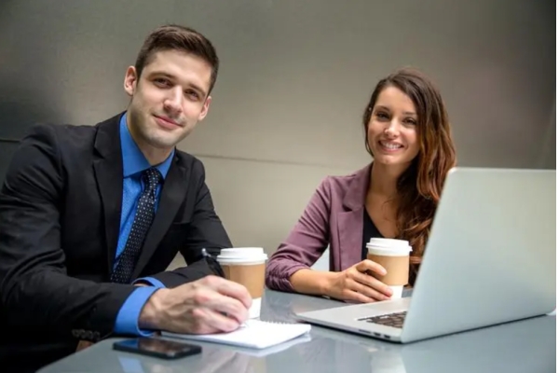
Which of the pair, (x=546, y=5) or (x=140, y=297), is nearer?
(x=140, y=297)

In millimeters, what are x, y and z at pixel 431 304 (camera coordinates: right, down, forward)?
(228, 176, 924)

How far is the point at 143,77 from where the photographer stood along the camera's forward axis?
164cm

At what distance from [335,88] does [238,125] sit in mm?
598

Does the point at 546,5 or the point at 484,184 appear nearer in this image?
the point at 484,184

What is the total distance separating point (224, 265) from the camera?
3.59 feet

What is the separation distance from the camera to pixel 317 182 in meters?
2.81

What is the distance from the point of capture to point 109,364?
79 cm

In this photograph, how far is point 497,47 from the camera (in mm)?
3703

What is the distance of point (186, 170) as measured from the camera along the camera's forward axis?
1.73 meters

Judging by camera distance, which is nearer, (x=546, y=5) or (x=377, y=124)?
(x=377, y=124)

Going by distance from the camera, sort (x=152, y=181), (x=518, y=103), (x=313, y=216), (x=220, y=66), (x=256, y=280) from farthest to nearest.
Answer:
(x=518, y=103) > (x=220, y=66) > (x=313, y=216) > (x=152, y=181) > (x=256, y=280)

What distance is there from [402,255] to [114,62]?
119 cm

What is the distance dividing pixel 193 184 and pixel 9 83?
0.59 meters

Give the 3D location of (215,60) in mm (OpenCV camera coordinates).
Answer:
(-177, -349, 1710)

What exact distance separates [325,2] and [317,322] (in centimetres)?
195

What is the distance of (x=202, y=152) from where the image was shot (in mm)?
2311

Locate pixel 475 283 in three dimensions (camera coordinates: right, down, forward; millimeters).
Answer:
(311, 154, 980)

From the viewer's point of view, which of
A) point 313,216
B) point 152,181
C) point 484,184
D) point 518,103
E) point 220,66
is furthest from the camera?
point 518,103

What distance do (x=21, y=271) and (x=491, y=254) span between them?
857 millimetres

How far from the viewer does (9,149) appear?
1.77m

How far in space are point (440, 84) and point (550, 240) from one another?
241 cm

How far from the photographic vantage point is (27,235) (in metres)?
1.26
